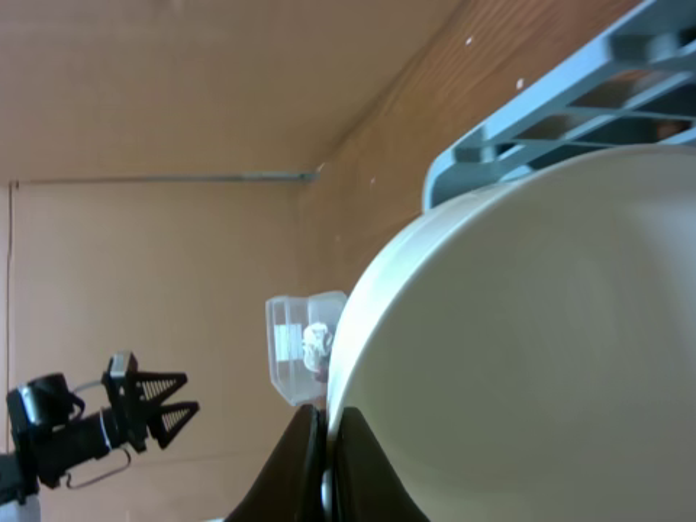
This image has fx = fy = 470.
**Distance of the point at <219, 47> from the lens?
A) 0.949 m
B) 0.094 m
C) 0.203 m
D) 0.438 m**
D

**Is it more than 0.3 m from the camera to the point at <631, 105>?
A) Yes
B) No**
B

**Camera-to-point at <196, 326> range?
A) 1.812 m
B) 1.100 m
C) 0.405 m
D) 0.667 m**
B

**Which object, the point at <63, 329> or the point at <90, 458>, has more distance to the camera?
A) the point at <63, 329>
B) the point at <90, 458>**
A

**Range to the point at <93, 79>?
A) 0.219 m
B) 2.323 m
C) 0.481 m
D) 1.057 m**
C

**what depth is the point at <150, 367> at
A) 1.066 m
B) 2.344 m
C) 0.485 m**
A

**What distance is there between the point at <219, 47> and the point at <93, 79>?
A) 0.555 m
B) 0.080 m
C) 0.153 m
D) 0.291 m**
C

